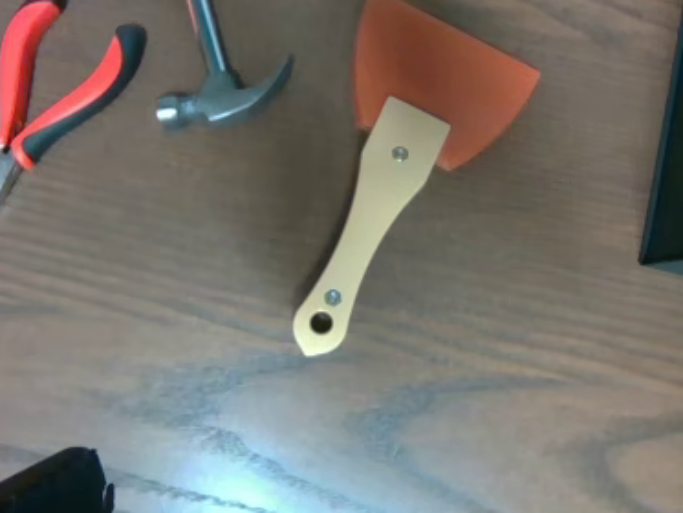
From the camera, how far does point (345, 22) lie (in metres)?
0.31

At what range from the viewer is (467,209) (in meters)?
0.30

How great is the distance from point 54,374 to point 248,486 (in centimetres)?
10.3

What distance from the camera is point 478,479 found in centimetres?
28.4

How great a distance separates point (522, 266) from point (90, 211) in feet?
0.69

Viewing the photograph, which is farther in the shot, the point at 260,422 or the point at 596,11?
the point at 596,11

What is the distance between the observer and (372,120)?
11.53 inches

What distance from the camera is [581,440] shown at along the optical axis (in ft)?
0.94

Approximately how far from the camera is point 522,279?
295 mm

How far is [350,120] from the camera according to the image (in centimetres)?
30.1

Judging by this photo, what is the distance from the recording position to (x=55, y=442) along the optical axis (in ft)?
0.92

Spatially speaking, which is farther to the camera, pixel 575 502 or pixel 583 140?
pixel 583 140

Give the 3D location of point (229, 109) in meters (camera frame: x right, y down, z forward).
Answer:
(-0.051, -0.069, 0.288)

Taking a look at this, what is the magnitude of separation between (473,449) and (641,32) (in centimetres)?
24.0

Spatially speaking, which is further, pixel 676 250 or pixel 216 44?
pixel 216 44

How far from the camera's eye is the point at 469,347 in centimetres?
29.0

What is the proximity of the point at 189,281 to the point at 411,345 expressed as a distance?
11.0 centimetres

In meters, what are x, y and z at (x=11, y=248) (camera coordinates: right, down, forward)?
(-0.151, -0.003, 0.289)

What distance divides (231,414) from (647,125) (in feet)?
0.85

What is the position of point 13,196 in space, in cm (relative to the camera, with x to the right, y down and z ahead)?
(-15.1, -2.7, 29.2)

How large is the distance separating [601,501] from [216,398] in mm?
197
